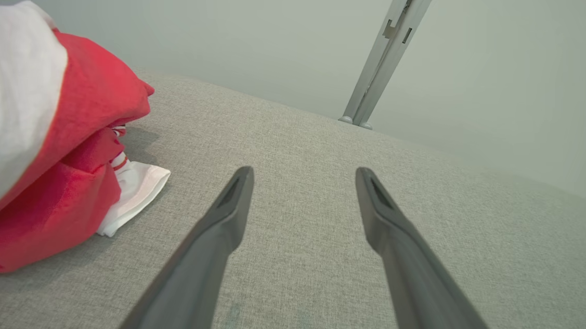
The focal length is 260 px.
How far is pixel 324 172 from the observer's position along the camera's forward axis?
288 mm

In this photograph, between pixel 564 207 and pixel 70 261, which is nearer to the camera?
pixel 70 261

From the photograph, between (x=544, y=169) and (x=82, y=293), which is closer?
(x=82, y=293)

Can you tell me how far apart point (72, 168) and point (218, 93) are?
0.864 feet

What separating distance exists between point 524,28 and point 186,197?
2.508 ft

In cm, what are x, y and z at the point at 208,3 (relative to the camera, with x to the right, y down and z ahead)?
(-18.8, -35.7, 55.4)

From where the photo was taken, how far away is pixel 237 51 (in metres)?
0.614

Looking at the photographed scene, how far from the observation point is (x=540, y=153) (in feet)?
2.429

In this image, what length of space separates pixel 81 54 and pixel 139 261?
141 millimetres

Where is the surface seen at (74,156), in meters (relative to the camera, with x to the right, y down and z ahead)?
(-0.125, -0.005, 0.142)

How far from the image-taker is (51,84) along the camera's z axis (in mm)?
125

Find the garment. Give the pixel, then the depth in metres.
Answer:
(42,139), 0.118 metres

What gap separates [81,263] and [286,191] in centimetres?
16.3

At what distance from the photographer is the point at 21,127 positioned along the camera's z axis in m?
0.109

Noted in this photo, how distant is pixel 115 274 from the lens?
0.536 ft

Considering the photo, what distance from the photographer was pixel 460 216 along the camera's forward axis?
0.962 ft

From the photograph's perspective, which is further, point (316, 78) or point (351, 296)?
point (316, 78)

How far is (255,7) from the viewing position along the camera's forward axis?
55.3cm
